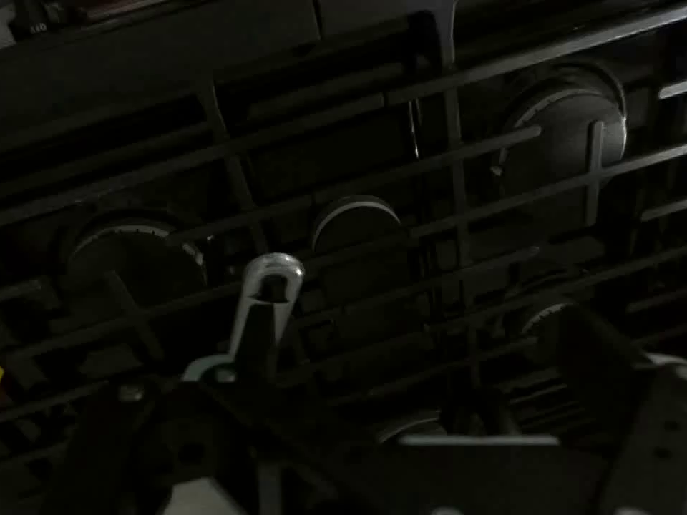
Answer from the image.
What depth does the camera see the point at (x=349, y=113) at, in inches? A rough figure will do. I'd estimate 13 in.
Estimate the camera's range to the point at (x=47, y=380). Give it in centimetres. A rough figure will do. Estimated at 41 cm.
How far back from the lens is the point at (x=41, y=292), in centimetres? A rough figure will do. Its depth is about 39 cm.
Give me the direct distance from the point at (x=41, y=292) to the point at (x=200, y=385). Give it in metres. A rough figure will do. roughly 0.34 m
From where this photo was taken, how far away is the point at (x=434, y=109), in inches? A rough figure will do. Looks like 15 in.
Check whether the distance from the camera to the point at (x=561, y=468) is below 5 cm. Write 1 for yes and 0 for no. 0
